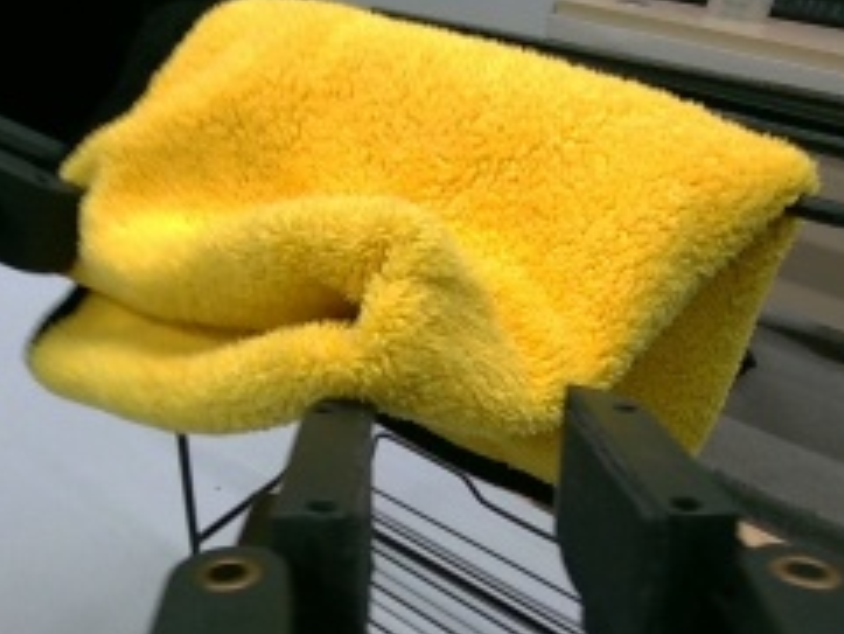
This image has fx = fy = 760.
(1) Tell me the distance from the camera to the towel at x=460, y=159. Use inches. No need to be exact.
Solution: 6 inches.
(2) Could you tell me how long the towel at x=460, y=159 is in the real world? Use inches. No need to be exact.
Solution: 6 inches.
